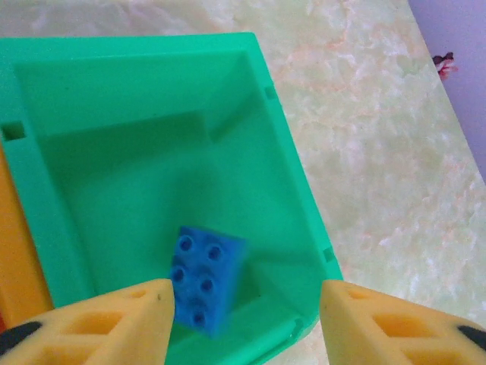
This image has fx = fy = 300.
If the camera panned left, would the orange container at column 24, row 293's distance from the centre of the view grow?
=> No.
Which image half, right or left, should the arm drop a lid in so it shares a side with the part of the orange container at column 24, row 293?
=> Left.
